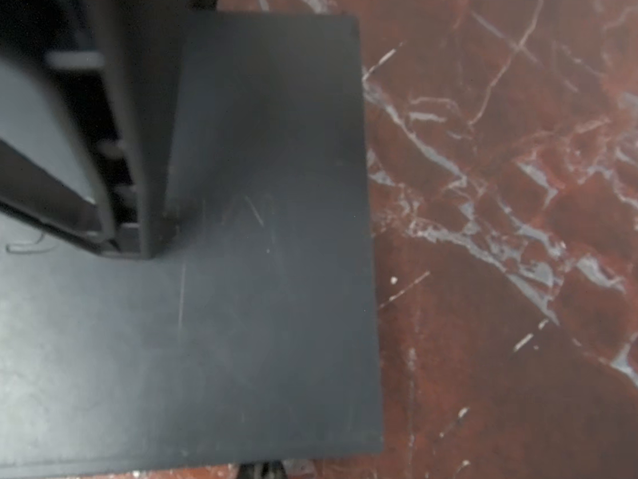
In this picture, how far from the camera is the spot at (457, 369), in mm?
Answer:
127
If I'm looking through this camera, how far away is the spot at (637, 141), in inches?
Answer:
6.1
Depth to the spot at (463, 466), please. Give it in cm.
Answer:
12.4
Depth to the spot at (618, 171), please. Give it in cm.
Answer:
15.1
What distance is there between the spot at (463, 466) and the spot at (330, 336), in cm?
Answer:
6.9
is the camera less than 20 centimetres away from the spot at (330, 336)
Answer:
yep
